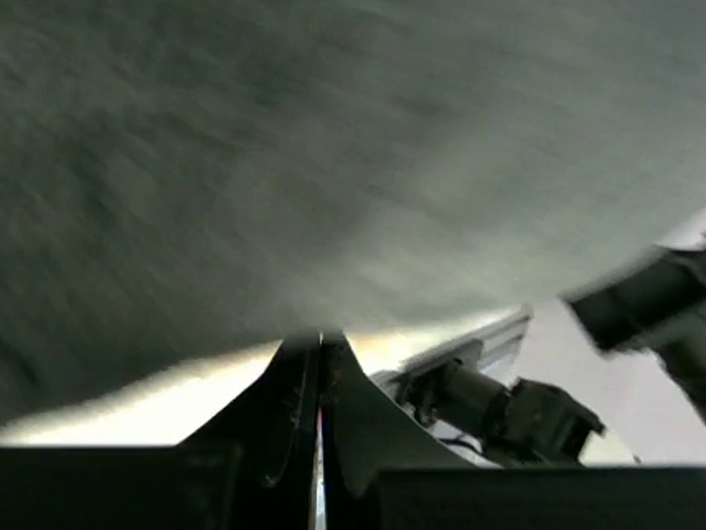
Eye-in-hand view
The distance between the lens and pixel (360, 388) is 0.103 m.
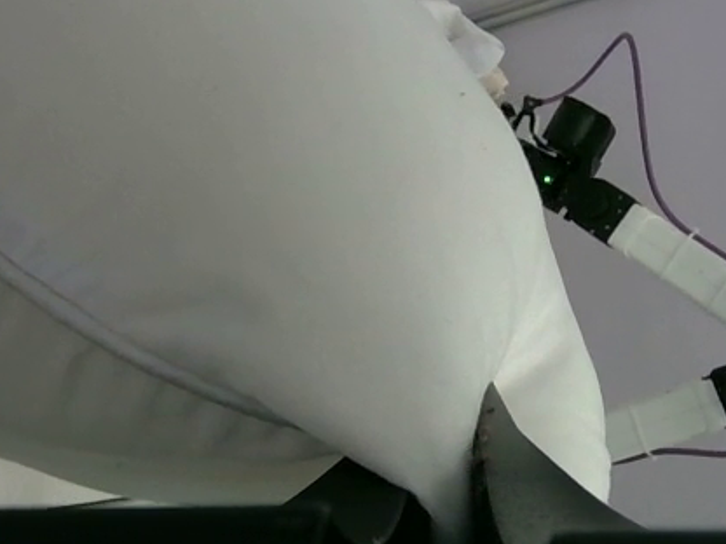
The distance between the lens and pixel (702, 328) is 0.951 m.
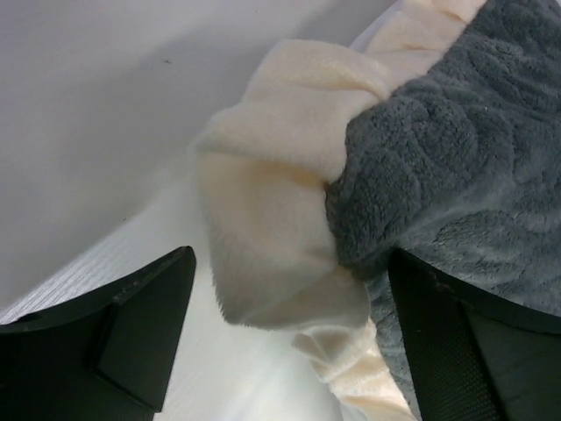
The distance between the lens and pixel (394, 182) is 0.127 m.
